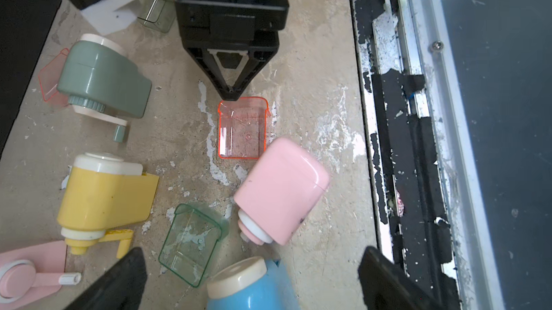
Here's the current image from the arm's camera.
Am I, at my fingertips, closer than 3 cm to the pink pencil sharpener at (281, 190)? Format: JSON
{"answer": false}
